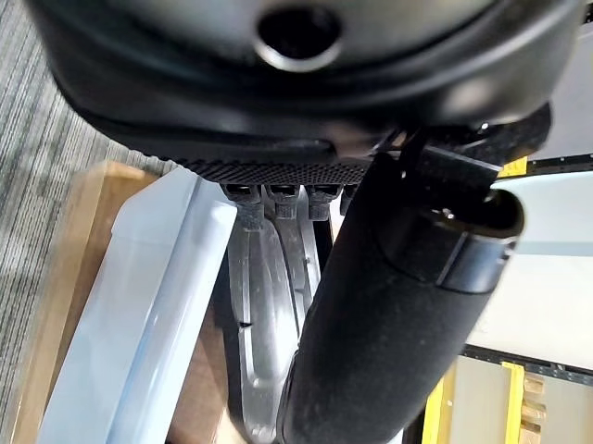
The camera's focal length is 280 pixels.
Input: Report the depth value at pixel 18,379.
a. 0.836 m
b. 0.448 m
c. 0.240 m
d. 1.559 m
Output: b
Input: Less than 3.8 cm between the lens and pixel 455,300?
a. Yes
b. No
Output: b
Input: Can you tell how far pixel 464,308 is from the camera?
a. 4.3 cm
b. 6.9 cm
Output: b
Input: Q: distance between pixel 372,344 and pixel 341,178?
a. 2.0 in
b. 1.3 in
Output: a
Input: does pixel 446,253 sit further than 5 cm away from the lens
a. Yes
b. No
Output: a
